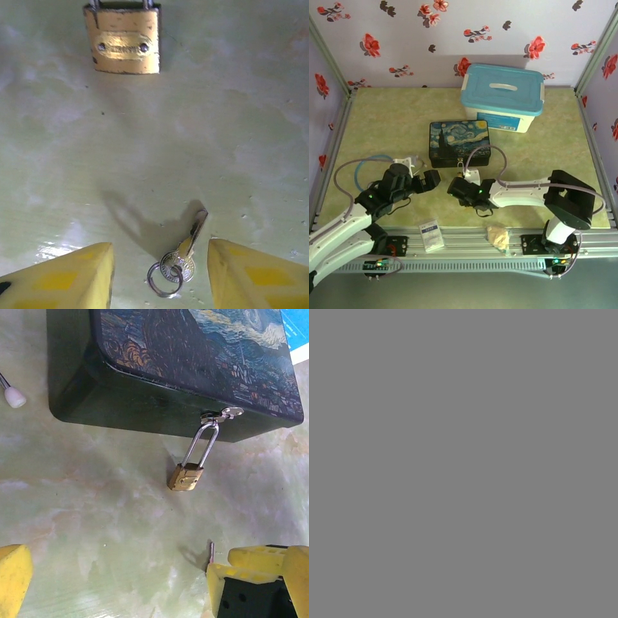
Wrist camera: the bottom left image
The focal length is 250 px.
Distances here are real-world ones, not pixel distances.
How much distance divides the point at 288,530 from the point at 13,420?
37.7cm

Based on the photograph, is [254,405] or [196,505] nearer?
[254,405]

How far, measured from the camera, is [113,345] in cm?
13.2

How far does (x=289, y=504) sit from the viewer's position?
0.39 meters

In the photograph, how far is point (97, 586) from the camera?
186 mm

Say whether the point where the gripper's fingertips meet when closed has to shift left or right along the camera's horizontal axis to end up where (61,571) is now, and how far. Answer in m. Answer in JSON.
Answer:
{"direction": "left", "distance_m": 0.065}

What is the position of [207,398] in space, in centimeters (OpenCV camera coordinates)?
(3.7, -4.5, 17.6)

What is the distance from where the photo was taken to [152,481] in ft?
0.78

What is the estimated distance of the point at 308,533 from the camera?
40.7 cm

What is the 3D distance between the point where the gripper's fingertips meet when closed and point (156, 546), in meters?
0.14

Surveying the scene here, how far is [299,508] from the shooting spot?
406 mm

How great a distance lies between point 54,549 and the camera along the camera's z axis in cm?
17.3

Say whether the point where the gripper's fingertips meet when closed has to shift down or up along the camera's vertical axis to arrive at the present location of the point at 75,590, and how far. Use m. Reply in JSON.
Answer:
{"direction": "down", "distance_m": 0.060}

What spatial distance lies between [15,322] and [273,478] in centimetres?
36.1

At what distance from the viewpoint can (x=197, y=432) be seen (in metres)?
0.22

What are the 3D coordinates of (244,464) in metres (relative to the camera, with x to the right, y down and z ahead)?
(0.119, 0.001, 0.336)

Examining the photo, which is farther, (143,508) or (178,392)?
(143,508)

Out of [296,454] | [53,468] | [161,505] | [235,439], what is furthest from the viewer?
[296,454]

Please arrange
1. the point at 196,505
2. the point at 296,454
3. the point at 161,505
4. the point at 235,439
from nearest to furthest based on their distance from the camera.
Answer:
the point at 161,505 < the point at 196,505 < the point at 235,439 < the point at 296,454

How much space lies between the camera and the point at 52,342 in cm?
19.1

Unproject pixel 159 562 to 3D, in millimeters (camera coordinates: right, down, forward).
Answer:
(4, 88, 223)

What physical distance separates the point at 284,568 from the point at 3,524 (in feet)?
0.52

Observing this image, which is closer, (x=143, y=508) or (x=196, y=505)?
(x=143, y=508)

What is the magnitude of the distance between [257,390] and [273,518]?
0.685ft

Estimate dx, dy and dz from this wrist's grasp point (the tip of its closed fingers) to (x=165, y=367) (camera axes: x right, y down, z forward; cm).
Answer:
(0.6, -8.8, 5.8)

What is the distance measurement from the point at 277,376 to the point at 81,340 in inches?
7.78

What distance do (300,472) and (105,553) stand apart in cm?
38.2
